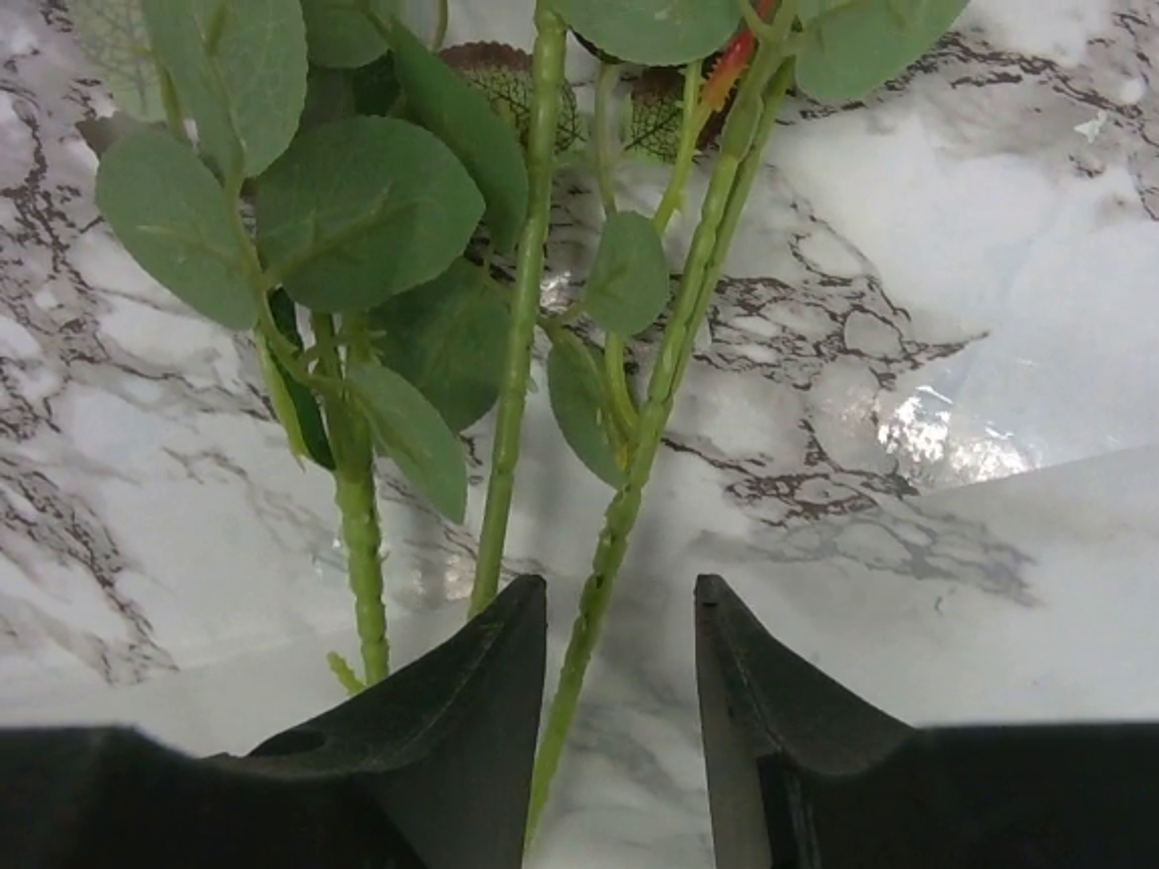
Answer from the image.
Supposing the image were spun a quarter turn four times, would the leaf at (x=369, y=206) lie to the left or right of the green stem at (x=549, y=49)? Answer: left
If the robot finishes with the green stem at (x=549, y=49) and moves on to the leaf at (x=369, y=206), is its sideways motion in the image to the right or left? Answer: left
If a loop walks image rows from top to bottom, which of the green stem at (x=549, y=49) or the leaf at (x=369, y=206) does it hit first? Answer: the green stem
